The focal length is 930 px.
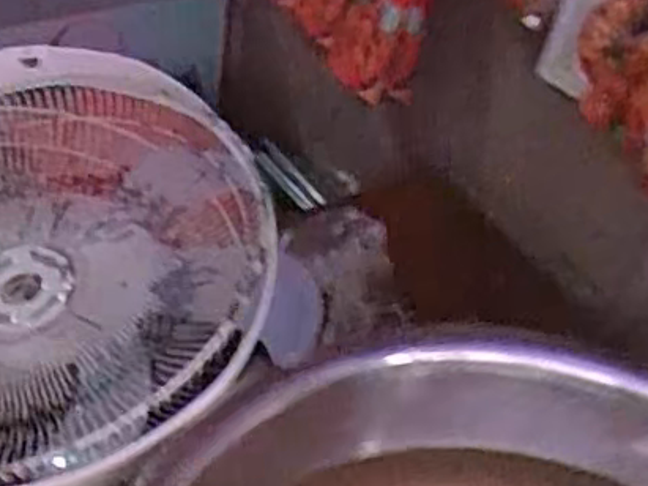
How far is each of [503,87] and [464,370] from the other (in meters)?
0.38

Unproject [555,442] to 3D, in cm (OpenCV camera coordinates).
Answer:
(19.1, 16.8, 79.9)

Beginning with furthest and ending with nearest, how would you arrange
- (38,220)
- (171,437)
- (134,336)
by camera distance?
(38,220) → (134,336) → (171,437)

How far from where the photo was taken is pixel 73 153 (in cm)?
89.7

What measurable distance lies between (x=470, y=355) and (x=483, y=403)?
0.143 feet

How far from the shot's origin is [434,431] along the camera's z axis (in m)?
0.80

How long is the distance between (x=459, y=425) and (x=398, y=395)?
0.06 meters

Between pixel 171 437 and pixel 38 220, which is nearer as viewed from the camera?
pixel 171 437

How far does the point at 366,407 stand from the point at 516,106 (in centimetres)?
41.5

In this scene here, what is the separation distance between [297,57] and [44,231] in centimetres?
67.6

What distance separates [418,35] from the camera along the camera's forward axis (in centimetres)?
117.5

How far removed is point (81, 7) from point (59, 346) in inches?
34.11

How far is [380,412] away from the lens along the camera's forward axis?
789mm

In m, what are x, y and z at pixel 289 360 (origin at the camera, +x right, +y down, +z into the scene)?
(-0.029, 0.097, 0.763)

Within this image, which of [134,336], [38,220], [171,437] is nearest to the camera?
[171,437]

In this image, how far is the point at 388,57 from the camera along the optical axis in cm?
121.5

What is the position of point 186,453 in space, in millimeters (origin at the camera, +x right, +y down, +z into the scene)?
(-101, 155, 666)

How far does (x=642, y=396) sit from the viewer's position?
0.78m

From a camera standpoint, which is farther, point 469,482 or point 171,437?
point 469,482

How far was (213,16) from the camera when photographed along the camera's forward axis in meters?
1.52

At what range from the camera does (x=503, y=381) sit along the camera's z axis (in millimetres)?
793

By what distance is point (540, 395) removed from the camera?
0.79 meters
